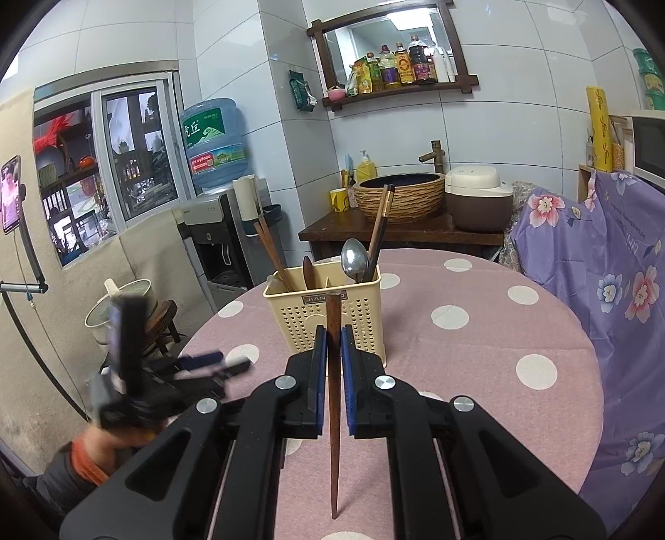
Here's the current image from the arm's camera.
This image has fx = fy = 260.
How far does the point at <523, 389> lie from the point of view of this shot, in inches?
9.5 in
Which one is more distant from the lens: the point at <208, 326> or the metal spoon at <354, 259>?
the point at <208, 326>
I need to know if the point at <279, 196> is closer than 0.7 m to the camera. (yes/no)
no
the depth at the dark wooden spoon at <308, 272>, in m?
0.342 m
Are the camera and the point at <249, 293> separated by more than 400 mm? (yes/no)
yes
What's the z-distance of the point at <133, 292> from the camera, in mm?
654 mm
